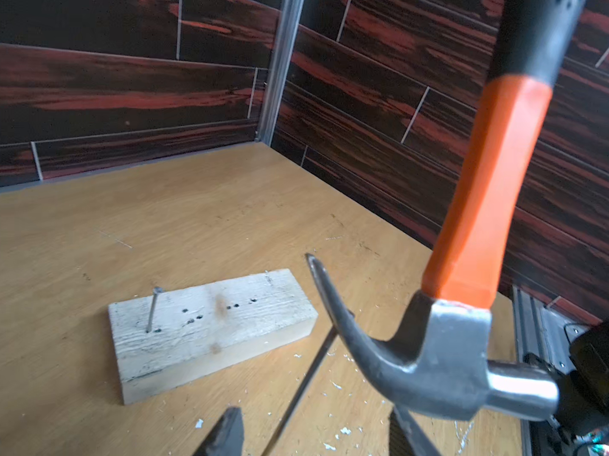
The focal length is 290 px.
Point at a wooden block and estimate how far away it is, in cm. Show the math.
Pixel: (221, 322)
Edges: (116, 354), (316, 311)
Span in the image = √((316 - 116)² + (354 - 311)²) = 205 px
Real span ≈ 19.8 cm
Distance = focal length · real span / span in the image = 290 · 19.8 / 205 = 28.0 cm
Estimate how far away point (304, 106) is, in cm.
71.8
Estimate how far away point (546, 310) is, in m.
0.610
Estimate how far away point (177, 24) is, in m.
0.464
